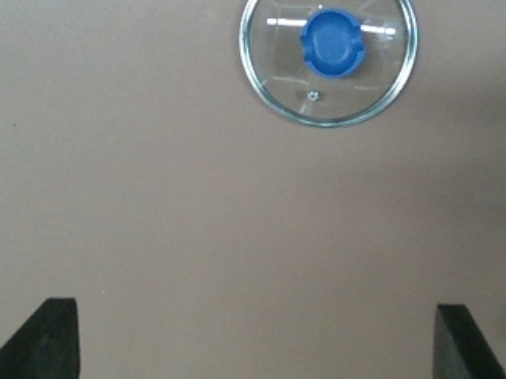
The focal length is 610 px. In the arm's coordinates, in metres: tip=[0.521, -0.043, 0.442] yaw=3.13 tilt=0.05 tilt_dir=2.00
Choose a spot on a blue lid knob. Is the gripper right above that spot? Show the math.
Blue lid knob: at (333, 49)
Going straight down, the gripper lands at: (275, 111)
Error right in the image ≈ 0.052 m
Error up in the image ≈ 0.065 m
Image right, in the arm's axes = (cos(yaw), sin(yaw)) = (cos(3.13), sin(3.13)) = (-1.000, 0.012)
Image up, in the arm's axes = (-sin(yaw), cos(yaw)) = (-0.012, -1.000)
Move = error right × image right + error up × image up = 0.052 × (-1.000, 0.012) + 0.065 × (-0.012, -1.000) = (-0.053, -0.064) m
Target = tip + move = (0.521, -0.043) + (-0.053, -0.064) = (0.468, -0.107) m
Length of the move = √((-0.053)² + (-0.064)²) = 0.083 m
Lined up (within 0.02 m)? 0.083 ≥ 0.02, so no
